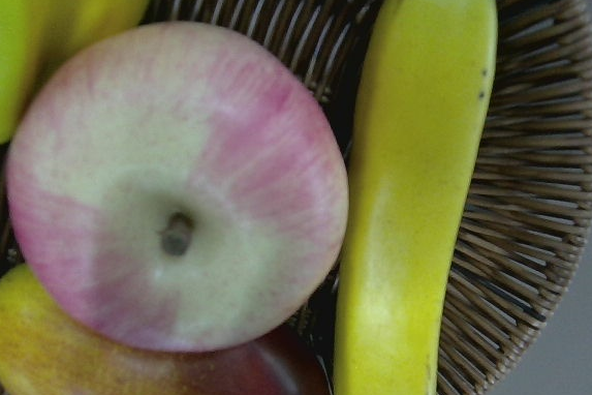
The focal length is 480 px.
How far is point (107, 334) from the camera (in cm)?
12.2
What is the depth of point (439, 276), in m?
0.146
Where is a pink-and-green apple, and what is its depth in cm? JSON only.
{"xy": [177, 173], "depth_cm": 10.2}
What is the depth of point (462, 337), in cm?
19.7
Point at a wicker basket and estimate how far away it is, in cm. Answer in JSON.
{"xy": [531, 206], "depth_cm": 17.1}
